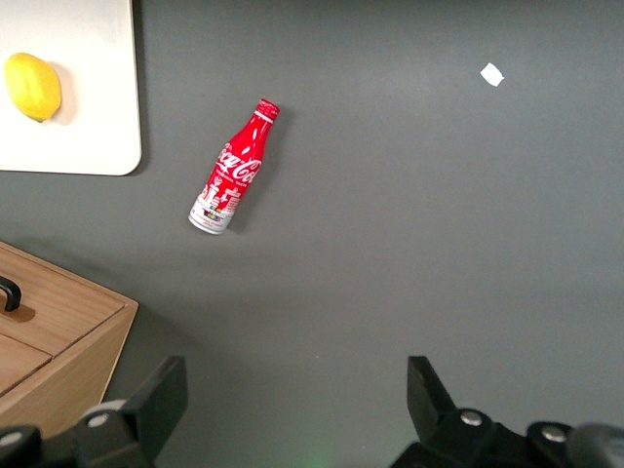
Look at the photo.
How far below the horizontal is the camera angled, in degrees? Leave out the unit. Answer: 77
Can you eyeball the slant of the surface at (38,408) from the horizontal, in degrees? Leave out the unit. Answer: 90
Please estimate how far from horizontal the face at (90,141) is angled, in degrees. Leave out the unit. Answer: 2
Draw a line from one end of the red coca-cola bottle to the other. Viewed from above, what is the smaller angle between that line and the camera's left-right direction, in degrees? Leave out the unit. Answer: 59
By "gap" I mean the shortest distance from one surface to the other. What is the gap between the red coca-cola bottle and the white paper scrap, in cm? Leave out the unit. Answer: 26.8
